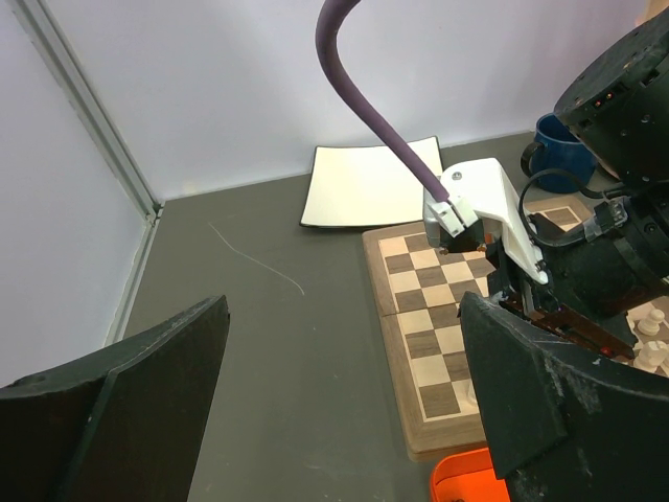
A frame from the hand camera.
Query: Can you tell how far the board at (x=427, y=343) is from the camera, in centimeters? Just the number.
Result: 41.2
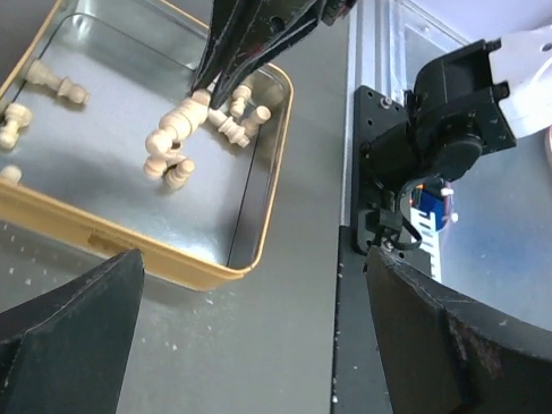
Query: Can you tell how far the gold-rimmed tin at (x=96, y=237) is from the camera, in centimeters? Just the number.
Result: 26.2
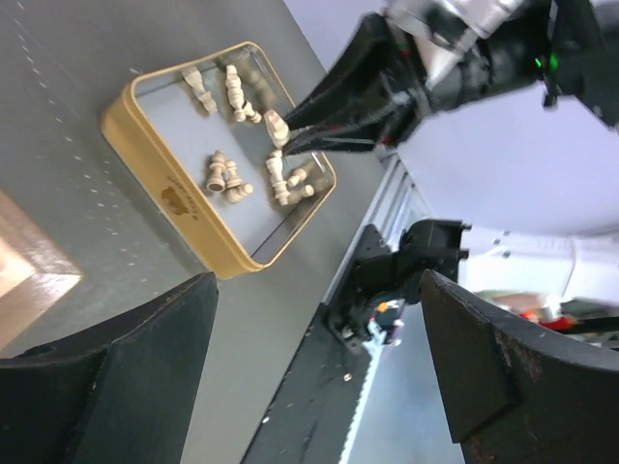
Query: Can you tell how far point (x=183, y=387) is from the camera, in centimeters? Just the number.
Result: 11.3
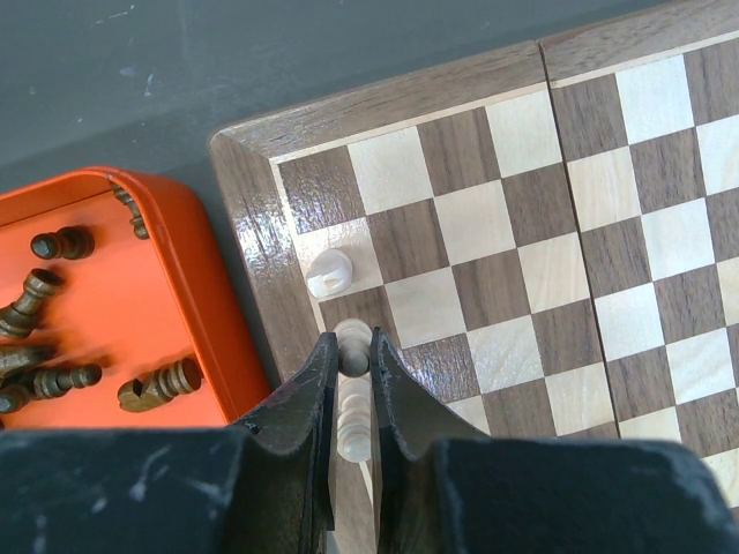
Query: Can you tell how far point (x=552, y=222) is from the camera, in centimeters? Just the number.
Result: 19.5
